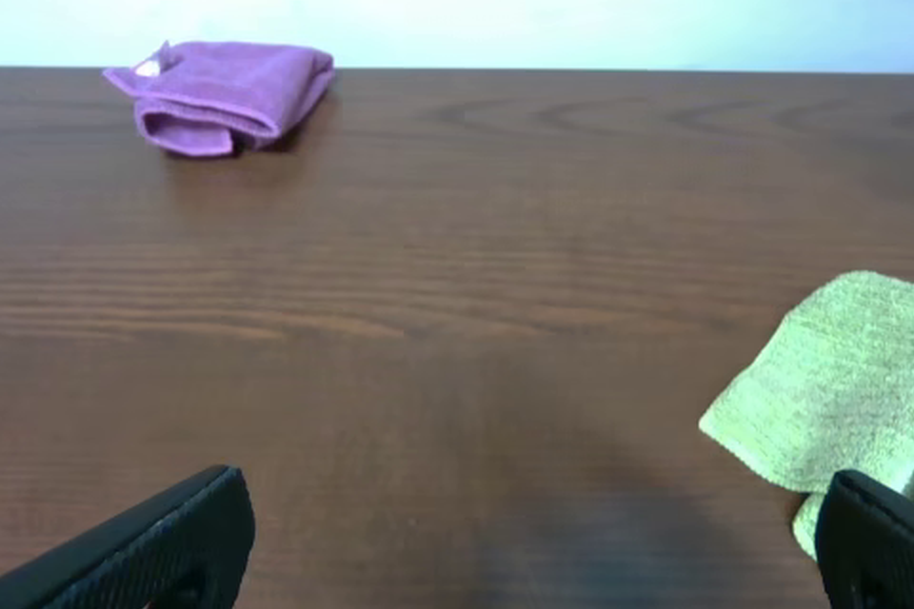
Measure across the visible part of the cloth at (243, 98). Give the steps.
Real span ~ 13.1 cm
Opposite edges: (134, 98), (317, 98)
Apparent span = 317 - 134 = 183 px
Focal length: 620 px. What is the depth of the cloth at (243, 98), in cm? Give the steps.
Distance = focal length * real span / apparent span = 620 * 13.1 / 183 = 44.4 cm
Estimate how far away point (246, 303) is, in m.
0.34
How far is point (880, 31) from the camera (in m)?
0.60
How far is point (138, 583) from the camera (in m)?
0.07
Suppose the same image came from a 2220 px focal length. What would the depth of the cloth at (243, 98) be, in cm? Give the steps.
Distance = focal length * real span / apparent span = 2220 * 13.1 / 183 = 158.9 cm
